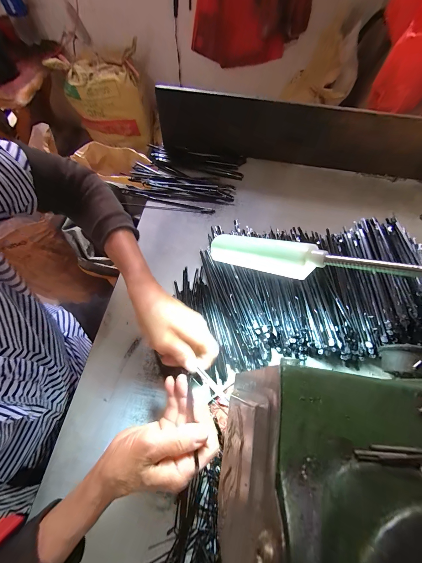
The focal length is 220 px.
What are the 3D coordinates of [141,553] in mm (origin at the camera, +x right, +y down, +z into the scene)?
(-76, 295, 242)

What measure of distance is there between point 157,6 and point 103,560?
1.630m

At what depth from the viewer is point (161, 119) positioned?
1.489 feet

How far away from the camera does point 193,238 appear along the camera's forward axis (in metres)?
0.409

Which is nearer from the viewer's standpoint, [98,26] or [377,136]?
[377,136]

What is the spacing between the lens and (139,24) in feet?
3.443

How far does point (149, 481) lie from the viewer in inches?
7.80

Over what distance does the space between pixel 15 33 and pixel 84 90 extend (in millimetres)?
429

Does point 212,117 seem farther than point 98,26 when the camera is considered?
No

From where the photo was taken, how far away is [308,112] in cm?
40.7

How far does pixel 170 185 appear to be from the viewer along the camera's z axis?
44.9cm

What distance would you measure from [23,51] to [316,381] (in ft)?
5.464

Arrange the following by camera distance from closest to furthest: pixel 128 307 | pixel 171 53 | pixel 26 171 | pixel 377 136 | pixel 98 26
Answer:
1. pixel 26 171
2. pixel 128 307
3. pixel 377 136
4. pixel 171 53
5. pixel 98 26

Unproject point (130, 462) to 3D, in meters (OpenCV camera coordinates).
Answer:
(-0.072, 0.163, 0.200)

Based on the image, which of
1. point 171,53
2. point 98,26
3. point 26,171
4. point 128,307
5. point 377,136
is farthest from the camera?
point 98,26

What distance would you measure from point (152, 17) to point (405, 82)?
3.564ft

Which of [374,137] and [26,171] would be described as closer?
[26,171]

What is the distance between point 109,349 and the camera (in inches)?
13.16

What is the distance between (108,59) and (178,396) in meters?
1.412

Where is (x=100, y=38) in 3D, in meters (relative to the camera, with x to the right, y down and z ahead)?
(-0.601, -1.323, 1.216)

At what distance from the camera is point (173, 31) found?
3.244 feet

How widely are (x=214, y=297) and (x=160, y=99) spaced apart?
390 millimetres

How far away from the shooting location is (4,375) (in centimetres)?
21.8
